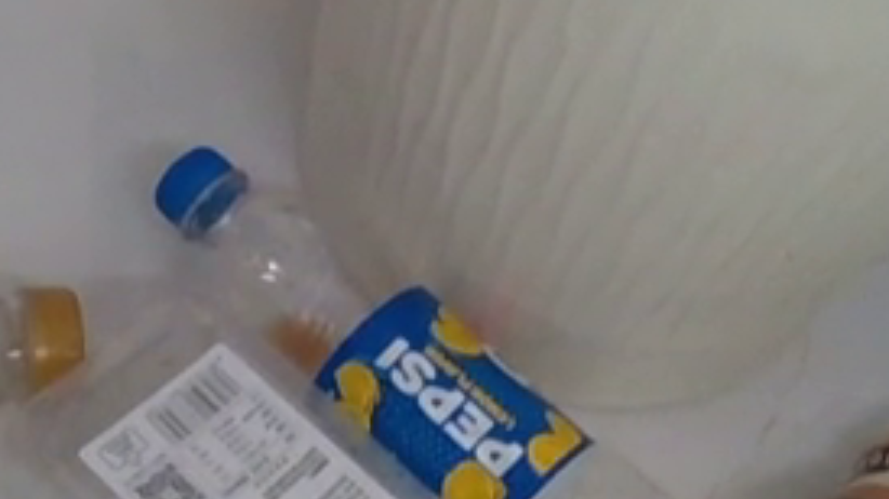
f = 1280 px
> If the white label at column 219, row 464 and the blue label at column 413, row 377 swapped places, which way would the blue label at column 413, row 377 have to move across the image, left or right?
left
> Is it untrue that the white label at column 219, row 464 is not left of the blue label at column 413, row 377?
yes
